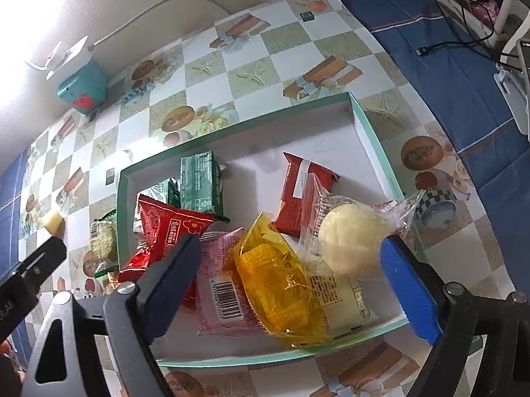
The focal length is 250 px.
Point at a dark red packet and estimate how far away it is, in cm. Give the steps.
Position in the image: (289, 216)
Endpoints: (287, 233), (312, 162)
Apparent size = √((312 − 287)² + (233 − 162)²) = 75 px
Real size ≈ 6.7 cm
Depth = focal length × real size / apparent size = 250 × 6.7 / 75 = 22.3 cm
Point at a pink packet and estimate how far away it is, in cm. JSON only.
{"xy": [225, 311], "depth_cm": 17.5}
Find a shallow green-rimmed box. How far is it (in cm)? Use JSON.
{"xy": [330, 131], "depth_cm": 26.9}
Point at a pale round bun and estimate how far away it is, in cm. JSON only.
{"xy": [353, 231], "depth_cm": 17.1}
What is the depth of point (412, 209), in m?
0.175
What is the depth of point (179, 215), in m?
0.210
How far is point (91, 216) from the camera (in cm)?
28.0
